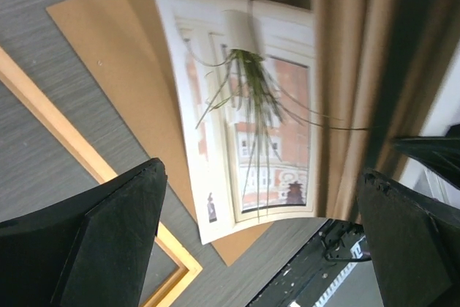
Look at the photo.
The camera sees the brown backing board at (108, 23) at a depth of 14.8 inches.
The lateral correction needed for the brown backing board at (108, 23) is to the left.
